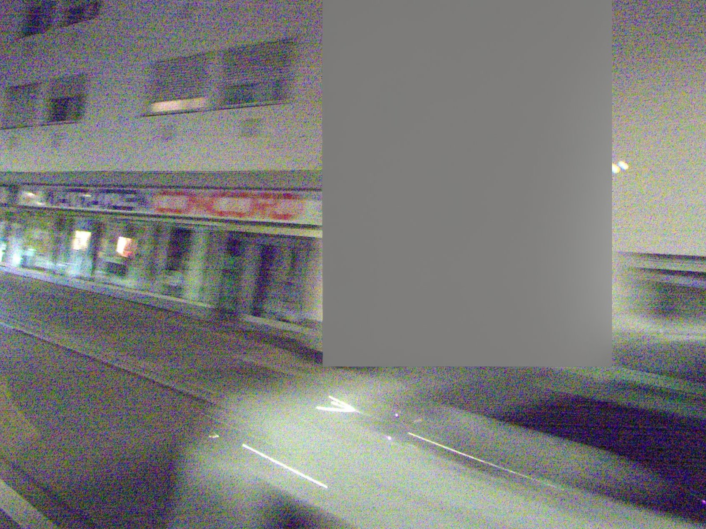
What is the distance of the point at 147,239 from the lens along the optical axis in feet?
41.7

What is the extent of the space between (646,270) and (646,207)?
31.2 inches

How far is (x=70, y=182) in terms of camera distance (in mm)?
13692

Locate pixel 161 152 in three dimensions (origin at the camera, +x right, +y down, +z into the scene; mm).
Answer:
(-4519, -2526, 10414)

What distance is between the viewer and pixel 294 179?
9.06m

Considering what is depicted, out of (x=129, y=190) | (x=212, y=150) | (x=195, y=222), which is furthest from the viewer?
(x=129, y=190)

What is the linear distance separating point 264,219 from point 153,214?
3.85 metres

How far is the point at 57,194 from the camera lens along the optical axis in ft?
48.0

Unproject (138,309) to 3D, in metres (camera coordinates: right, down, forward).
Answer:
(-5.35, 1.10, 10.96)

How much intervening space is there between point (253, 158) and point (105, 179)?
586cm

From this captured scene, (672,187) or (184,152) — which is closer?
(672,187)

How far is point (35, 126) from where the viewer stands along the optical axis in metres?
13.2

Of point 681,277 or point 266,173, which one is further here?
point 266,173

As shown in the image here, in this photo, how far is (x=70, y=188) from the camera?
14294 millimetres

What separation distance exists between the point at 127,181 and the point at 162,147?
8.29 ft

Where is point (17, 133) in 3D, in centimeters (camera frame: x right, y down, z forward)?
(-1031, -386, 1369)

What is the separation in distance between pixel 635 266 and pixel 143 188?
1246cm

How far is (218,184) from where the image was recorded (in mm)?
10756

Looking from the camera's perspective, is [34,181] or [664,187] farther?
[34,181]

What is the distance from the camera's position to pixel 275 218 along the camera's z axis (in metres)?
10.2

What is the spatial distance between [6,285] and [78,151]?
407 centimetres

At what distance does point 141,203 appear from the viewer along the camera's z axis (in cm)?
1255

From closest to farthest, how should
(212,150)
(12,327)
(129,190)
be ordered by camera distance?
1. (12,327)
2. (212,150)
3. (129,190)
